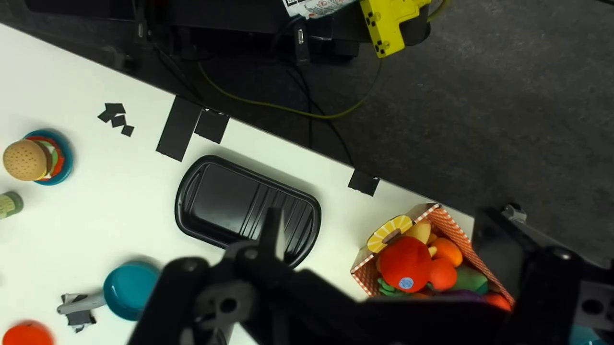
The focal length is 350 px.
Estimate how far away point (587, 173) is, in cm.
143.9
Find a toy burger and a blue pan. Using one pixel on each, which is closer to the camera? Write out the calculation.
Toy burger: at (37, 157), depth ≈ 57.8 cm
Blue pan: at (128, 285), depth ≈ 67.4 cm
Comparison: 57.8 < 67.4
Closer to the camera: toy burger
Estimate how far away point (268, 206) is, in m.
0.640
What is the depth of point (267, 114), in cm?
140.3
